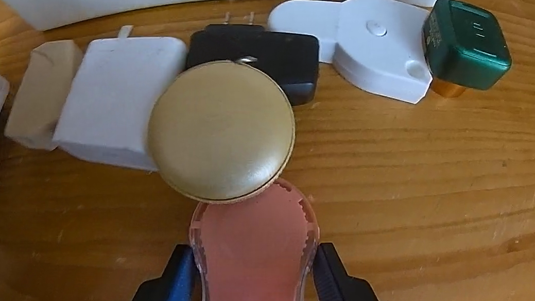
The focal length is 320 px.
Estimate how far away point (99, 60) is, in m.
0.131
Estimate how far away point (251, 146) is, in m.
0.098
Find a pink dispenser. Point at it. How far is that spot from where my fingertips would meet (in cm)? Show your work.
Where the fingertips would meet: at (258, 257), depth ≈ 12.9 cm
Pink dispenser: at (254, 285), depth ≈ 10.3 cm
Forward = object depth - fingertip depth = 10.3 - 12.9 = -2.6 cm
Right of the fingertips ≈ -0.2 cm
Down from the fingertips ≈ 0.3 cm
Straight-line distance = sqrt(forward^2 + right^2 + down^2) = sqrt((-2.6)^2 + (-0.2)^2 + 0.3^2) = 2.6 cm
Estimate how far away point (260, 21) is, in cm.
16.6
